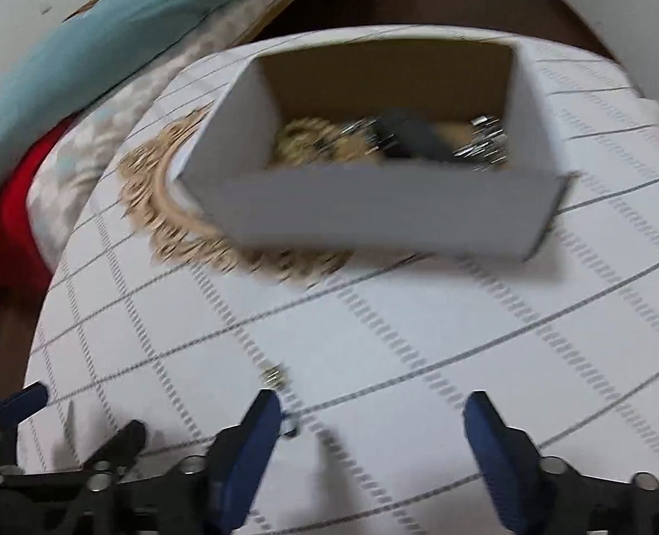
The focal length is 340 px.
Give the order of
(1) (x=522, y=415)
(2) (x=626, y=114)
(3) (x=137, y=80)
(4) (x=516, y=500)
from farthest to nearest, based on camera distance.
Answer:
(3) (x=137, y=80), (2) (x=626, y=114), (1) (x=522, y=415), (4) (x=516, y=500)

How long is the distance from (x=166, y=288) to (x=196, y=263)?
0.092ft

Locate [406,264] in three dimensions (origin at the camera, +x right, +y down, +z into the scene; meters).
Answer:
(0.041, -0.002, 0.183)

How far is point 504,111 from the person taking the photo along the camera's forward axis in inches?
8.03

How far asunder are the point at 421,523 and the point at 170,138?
1.230ft

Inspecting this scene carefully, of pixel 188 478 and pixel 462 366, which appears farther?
pixel 462 366

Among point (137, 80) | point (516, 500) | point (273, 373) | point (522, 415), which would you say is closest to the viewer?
point (516, 500)

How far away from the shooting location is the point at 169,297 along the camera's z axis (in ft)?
0.701

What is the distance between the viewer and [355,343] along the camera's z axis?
0.169m

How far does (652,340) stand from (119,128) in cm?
58.8

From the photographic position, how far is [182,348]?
0.633 ft

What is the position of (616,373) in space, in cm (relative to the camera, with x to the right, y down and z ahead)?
(14.7, 5.1, 12.5)

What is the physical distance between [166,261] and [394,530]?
22.0 cm

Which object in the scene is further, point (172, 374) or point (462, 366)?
point (172, 374)

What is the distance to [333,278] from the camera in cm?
18.9

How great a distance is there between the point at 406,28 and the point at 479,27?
124.8 cm

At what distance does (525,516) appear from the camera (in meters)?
0.051

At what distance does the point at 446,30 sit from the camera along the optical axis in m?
0.306

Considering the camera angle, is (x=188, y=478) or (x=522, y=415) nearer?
(x=188, y=478)

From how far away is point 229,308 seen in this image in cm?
19.7

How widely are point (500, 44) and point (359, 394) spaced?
0.221m

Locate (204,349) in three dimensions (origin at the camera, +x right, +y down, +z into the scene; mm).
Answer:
(-74, 46, 189)

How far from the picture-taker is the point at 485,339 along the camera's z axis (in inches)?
6.06
